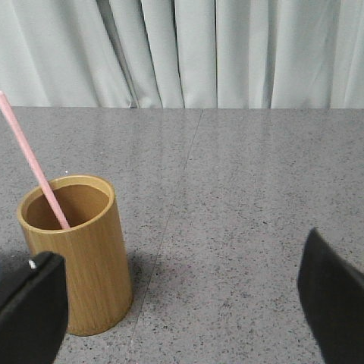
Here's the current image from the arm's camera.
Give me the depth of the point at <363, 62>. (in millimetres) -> 684mm
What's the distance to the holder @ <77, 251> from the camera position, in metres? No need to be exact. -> 0.30m
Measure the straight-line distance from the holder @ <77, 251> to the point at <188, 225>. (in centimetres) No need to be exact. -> 20cm
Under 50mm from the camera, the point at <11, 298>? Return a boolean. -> false
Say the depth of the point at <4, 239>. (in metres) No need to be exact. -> 0.48m
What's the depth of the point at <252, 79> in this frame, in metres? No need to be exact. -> 0.75m
